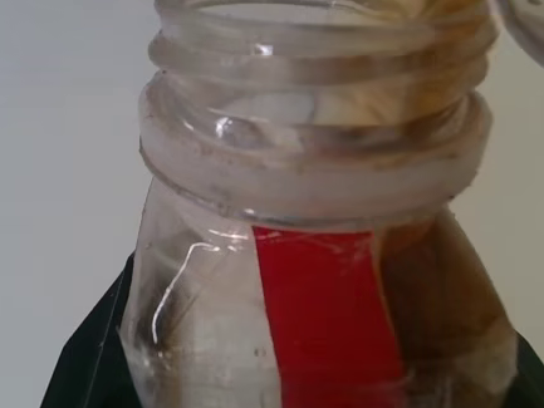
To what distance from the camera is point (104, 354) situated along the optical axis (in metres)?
0.07

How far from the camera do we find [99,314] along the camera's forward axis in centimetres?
7.2

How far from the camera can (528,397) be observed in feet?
0.23

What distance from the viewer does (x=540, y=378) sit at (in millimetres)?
74

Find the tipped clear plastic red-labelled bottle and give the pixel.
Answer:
(320, 308)
